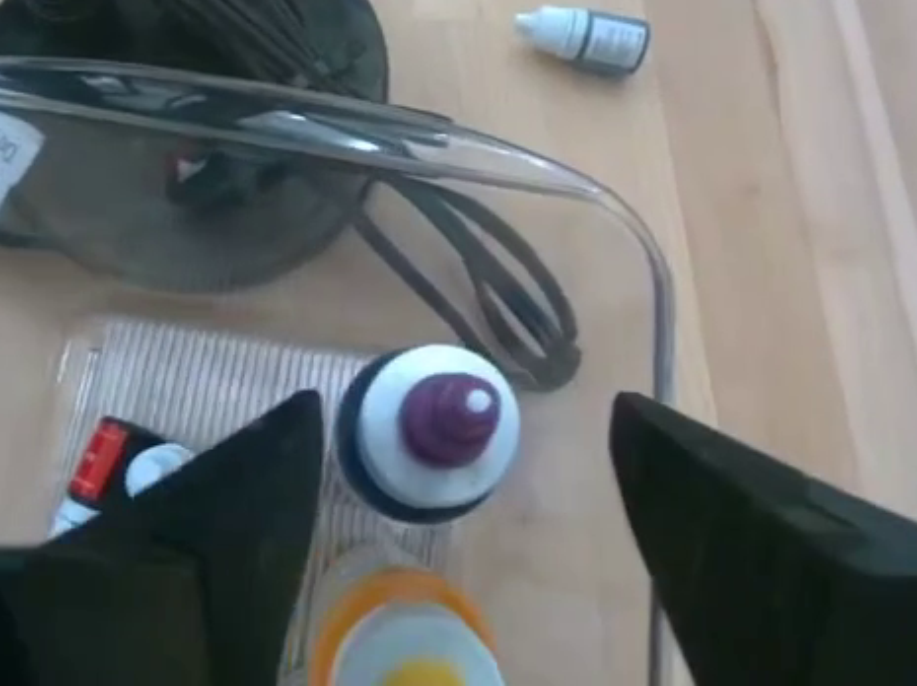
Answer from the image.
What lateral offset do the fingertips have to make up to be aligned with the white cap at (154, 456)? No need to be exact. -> Left 3 inches
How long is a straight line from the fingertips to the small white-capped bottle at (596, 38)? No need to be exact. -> 7 inches
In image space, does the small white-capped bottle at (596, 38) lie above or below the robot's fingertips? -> Above
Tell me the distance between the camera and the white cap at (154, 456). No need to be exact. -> 6 inches
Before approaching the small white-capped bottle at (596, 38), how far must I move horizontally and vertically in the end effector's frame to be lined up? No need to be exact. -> Right 2 inches, then up 3 inches
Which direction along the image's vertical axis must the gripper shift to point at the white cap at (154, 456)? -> Down
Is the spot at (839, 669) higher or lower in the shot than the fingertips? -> Lower
